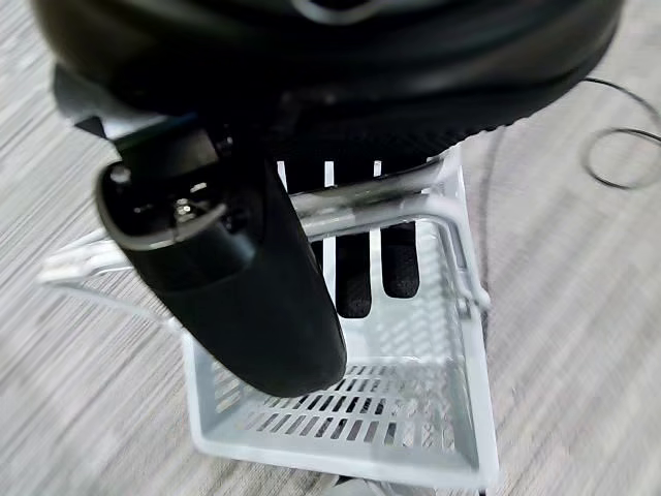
Depth reading at the spot at pixel (310, 342)? Roughly is fine. 0.08 metres.
Please tell me the depth of the spot at pixel (615, 41) as seen from the camera. Roughly is fine. 0.72 metres.
distance camera the spot at pixel (16, 119)
Roughly is fine. 0.83 metres.
